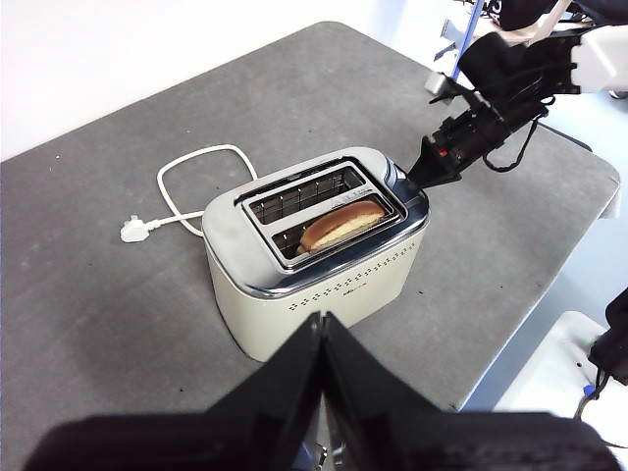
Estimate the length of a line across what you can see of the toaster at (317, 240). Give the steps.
True size ≈ 21.3 cm
Endpoints: (288, 168), (352, 324)
Size in the image = √((352 − 288)² + (324 − 168)²) = 169 px
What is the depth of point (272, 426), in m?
0.07
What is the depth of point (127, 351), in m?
0.56
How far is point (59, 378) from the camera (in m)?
0.53
